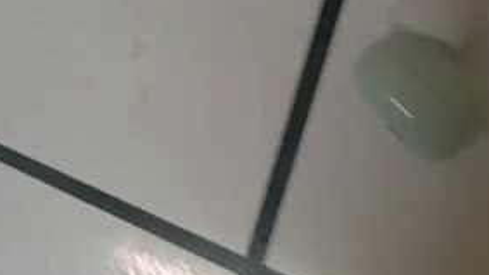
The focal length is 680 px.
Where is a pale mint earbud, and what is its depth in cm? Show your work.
Pixel: (413, 80)
Edges: (357, 81), (461, 65)
Apparent span = √((461 - 357)² + (81 - 65)²) = 105 px
Physical span ≈ 1.7 cm
Depth = focal length × physical span / apparent span = 680 × 1.7 / 105 = 11.0 cm
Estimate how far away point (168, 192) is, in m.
0.134
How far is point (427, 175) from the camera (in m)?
0.114
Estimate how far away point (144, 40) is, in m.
0.132
